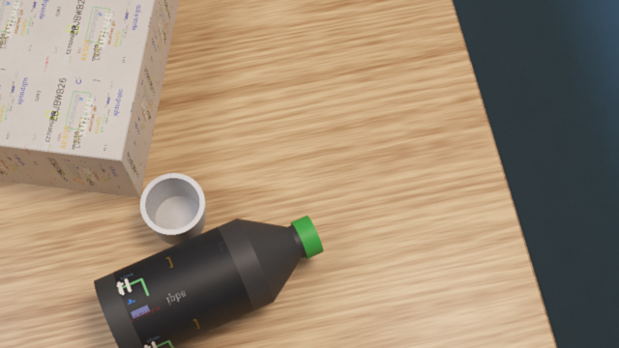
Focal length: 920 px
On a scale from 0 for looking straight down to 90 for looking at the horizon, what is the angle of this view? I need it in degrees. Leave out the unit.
20
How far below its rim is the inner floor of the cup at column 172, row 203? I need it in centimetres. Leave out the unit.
4
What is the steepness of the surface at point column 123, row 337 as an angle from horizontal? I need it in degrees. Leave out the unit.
35
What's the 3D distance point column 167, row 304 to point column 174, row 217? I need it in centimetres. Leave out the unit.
10
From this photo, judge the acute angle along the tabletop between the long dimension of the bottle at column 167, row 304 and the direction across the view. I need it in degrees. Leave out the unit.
25
